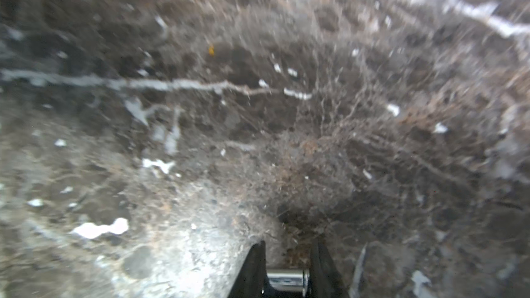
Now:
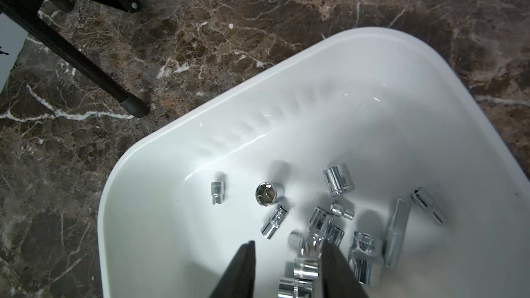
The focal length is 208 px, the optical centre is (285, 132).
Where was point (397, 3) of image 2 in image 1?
out of view
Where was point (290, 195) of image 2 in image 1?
out of view
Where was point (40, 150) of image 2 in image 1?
out of view
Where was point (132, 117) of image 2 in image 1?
out of view
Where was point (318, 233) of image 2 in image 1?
out of view
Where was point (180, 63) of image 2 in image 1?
out of view
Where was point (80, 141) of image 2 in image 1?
out of view
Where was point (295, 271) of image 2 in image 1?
out of view
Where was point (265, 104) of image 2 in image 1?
out of view
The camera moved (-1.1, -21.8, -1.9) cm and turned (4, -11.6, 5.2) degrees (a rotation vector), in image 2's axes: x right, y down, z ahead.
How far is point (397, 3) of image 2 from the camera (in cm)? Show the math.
Same point in image 1: out of view, so can't triangulate
Depth by eye ≈ 19.7 cm
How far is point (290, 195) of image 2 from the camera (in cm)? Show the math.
Same point in image 1: out of view, so can't triangulate
Depth by eye ≈ 17.9 cm
